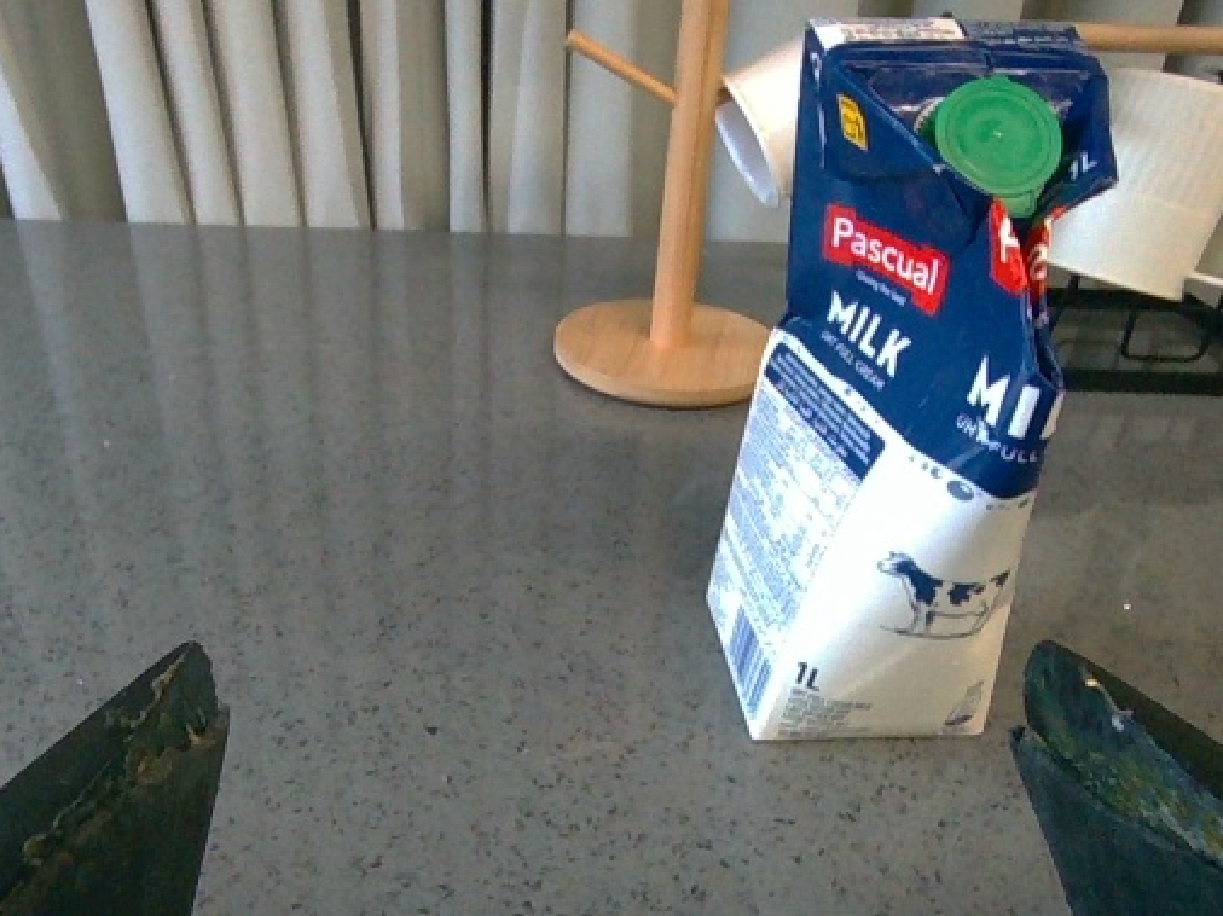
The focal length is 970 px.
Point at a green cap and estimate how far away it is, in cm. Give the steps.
Location: (992, 126)
Edge pixels: (950, 92), (1050, 177)
Size in the image = √((1050 - 950)² + (177 - 92)²) = 131 px
True size ≈ 3.0 cm
Depth = focal length · true size / size in the image = 970 · 3.0 / 131 = 22.2 cm
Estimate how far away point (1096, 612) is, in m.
0.36
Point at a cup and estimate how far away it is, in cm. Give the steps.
Location: (1180, 126)
Edge pixels: (1140, 290), (1193, 79)
Size in the image = √((1193 - 1140)² + (290 - 79)²) = 218 px
True size ≈ 9.8 cm
Depth = focal length · true size / size in the image = 970 · 9.8 / 218 = 43.6 cm
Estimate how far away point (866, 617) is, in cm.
26.2
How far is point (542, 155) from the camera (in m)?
0.71
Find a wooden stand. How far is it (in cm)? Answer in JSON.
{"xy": [665, 349], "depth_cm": 53.2}
